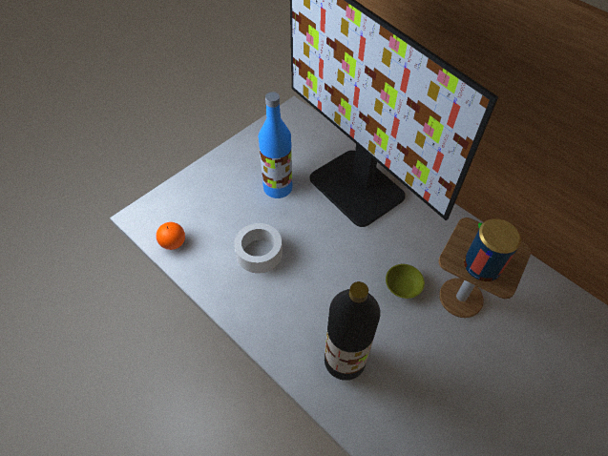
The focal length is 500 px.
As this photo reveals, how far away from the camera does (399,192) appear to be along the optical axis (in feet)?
4.220

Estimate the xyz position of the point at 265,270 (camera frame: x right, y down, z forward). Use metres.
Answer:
(-0.088, 0.098, 1.154)

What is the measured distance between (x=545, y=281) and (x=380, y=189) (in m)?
0.457

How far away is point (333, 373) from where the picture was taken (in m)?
1.005

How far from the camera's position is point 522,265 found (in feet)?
3.131

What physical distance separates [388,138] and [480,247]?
0.331 metres

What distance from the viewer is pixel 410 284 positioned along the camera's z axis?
1137 millimetres

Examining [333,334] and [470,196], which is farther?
[470,196]

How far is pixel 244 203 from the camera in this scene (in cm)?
127.5

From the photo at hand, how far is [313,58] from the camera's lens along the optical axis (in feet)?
3.763

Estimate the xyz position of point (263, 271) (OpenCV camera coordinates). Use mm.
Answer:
(-92, 101, 1154)

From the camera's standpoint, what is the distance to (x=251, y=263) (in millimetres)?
1126

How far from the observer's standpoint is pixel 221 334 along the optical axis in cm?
183.9

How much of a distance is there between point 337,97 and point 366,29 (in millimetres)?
223

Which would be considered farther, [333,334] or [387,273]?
[387,273]

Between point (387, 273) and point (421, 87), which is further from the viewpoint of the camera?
point (387, 273)

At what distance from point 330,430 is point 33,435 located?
1182mm
